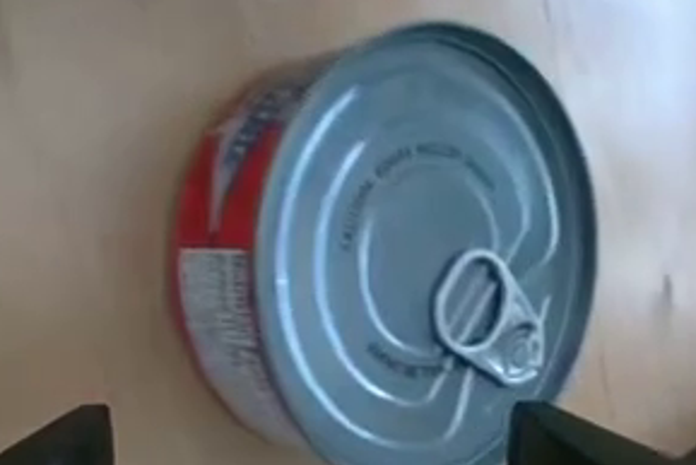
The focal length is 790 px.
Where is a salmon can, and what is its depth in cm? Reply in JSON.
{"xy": [386, 249], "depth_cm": 14.0}
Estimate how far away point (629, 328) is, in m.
0.24
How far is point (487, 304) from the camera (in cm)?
15.3
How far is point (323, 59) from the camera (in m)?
0.14
